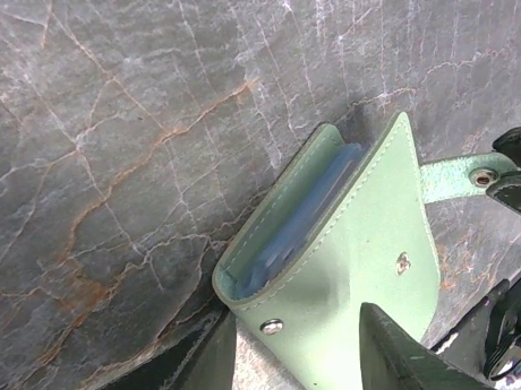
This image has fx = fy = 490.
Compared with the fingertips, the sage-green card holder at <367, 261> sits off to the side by 2.4 cm right.
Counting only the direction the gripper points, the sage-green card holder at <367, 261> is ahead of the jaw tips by 2.1 cm.
